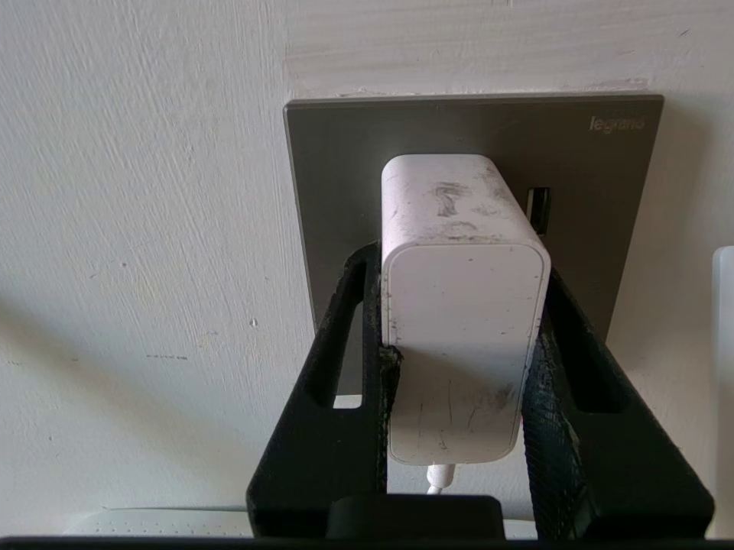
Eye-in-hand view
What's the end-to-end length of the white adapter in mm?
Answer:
71 millimetres
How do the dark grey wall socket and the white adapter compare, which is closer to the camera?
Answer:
The white adapter
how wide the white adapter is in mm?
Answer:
30 millimetres
